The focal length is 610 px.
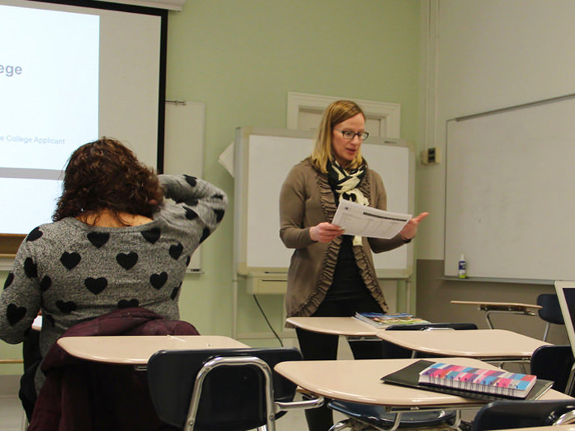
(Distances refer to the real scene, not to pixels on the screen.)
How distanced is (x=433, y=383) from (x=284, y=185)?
1.30 m

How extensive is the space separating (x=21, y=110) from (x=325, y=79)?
2336 millimetres

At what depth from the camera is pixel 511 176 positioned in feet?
14.3

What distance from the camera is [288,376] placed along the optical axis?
1.32 metres

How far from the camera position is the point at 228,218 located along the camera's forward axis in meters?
4.66

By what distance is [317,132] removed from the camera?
2.49m

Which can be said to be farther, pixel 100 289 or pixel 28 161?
pixel 28 161

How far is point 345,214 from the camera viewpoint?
211cm

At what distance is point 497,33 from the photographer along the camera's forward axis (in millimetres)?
4598

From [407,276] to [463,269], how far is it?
0.44 m

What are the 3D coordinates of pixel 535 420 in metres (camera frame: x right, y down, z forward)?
(0.45, 0.37, 1.11)

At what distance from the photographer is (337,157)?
97.7 inches

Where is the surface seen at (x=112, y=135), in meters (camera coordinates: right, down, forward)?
(-1.22, -0.56, 4.29)

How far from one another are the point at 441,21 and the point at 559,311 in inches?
110

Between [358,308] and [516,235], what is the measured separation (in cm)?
234

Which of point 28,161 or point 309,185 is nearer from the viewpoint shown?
point 309,185

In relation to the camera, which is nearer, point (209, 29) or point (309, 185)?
point (309, 185)

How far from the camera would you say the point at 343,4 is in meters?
5.14

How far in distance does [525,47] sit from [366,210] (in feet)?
9.46

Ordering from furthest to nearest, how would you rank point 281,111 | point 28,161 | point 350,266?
point 281,111
point 28,161
point 350,266

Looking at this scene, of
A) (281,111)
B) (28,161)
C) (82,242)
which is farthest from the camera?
(281,111)

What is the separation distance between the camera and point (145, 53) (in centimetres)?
437

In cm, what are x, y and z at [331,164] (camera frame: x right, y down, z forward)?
(17, -20, 244)
